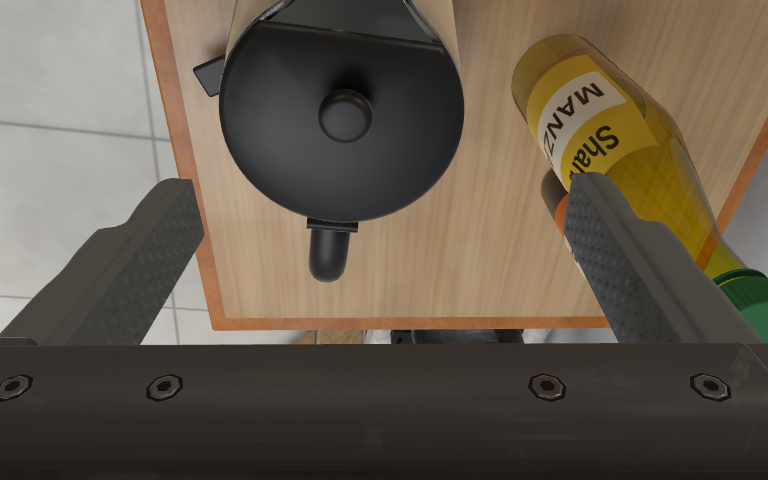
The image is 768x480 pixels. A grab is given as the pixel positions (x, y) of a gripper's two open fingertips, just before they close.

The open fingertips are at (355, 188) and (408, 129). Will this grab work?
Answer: No

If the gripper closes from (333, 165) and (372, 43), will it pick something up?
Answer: Yes

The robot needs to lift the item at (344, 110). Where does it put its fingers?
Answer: [[293, 105], [395, 107]]

